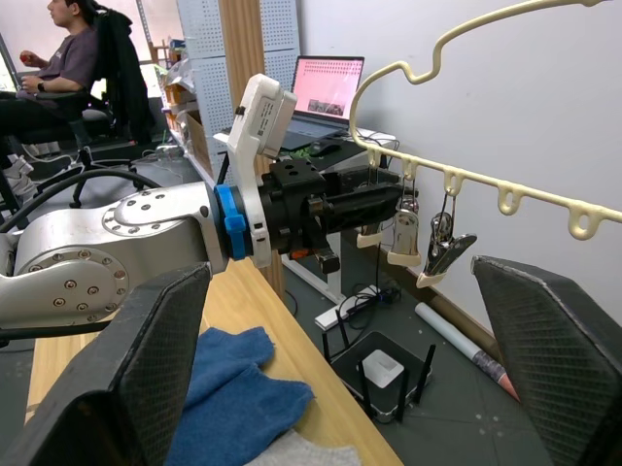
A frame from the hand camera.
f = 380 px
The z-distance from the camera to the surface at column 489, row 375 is 1.119 meters.
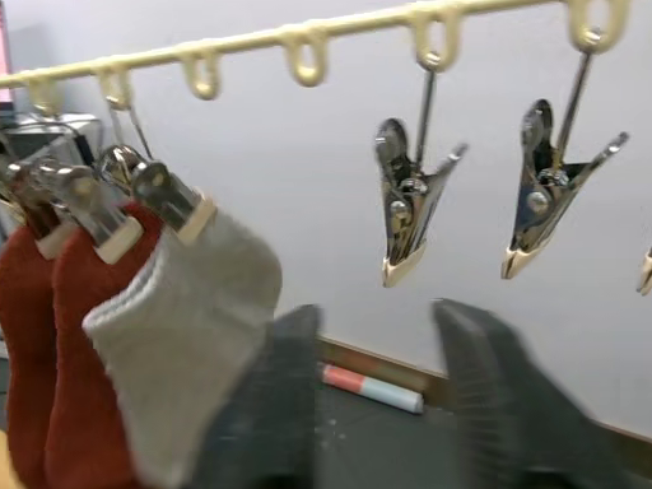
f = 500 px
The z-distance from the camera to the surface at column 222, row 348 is 0.252 meters.
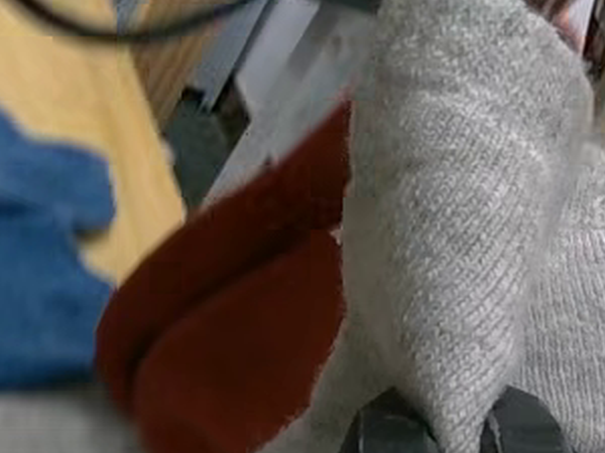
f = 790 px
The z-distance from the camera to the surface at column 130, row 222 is 0.372 meters.
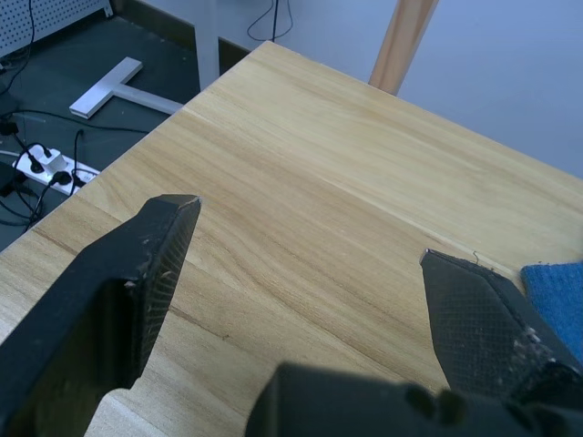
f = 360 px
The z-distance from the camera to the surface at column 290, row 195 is 0.207 meters.
